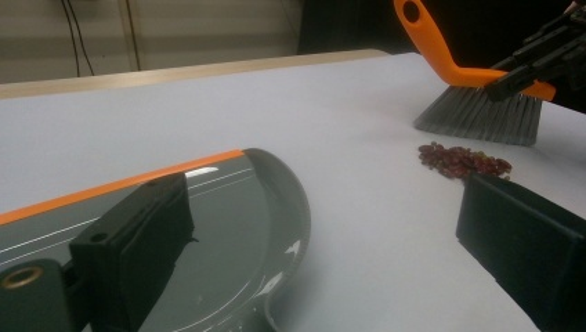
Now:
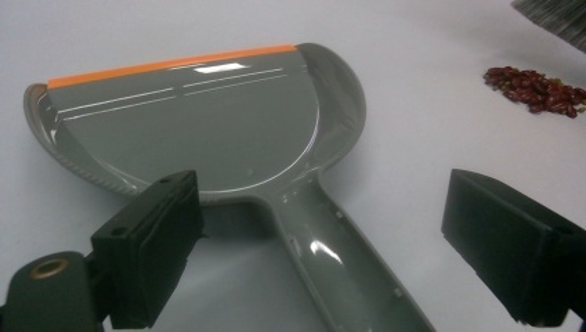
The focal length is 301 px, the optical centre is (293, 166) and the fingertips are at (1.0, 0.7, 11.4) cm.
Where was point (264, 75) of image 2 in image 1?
[220, 182]
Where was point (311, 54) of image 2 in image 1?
[257, 158]
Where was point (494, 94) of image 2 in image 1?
[431, 173]
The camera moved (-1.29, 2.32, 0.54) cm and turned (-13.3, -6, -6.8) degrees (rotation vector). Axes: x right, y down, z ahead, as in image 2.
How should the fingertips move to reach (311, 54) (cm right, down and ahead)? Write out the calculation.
Same point in image 1: (257, 158)
Lens distortion: small
Corrected for the turn = (257, 158) rotated by (13.3, 6, 6.8) degrees = (294, 84)
Shift in y = 84 - 54 = 30 px
Pixels from centre = 84 - 166 = -82 px
Depth = (focal length * move down - pixels from centre * move ahead) / shift = (301 * 2.32 - (-82) * 0.54) / 30 = (698.32 - (-44.28)) / 30 = 742.6 / 30 = 24.8 cm
Right of the camera = (x - centre x) * depth / focal length = (311 - 293) * 24.8 / 301 = 1.5 cm
Down from the camera = (y - centre y) * depth / focal length = (54 - 166) * 24.8 / 301 = -9.2 cm
From the fingertips = (right, down, depth) - fingertips = (1.5, -9.2, 24.8) - (1.0, 0.7, 11.4) = (0.5, -9.9, 13.4) cm
Is that point where the fingertips would close? no
